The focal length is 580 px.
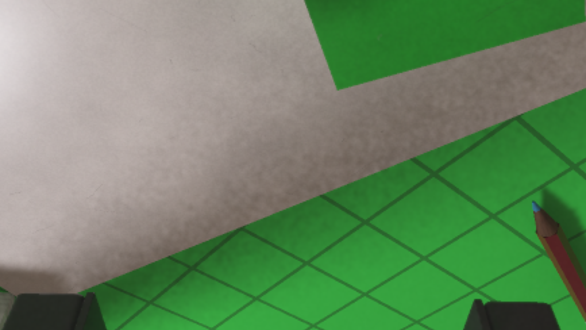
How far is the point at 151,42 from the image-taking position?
0.18 meters

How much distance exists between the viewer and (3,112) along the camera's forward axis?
0.669ft

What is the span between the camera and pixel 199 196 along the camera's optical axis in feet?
0.76

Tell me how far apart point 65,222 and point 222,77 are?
0.10 metres

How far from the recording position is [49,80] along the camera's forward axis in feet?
0.64

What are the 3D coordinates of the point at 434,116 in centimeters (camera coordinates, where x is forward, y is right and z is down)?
(20.4, 5.0, -1.7)

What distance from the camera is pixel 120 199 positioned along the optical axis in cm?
23.4

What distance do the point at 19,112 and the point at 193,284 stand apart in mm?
115

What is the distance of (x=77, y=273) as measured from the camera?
0.27 meters

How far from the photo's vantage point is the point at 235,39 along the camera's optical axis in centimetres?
18.3

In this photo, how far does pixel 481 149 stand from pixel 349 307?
11.3 centimetres

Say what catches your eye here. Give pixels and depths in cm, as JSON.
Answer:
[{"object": "pencil", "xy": [570, 271], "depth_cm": 25.1}]

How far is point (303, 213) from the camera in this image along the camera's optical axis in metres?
0.24

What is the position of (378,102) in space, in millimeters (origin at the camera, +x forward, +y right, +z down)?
(199, 30, -22)
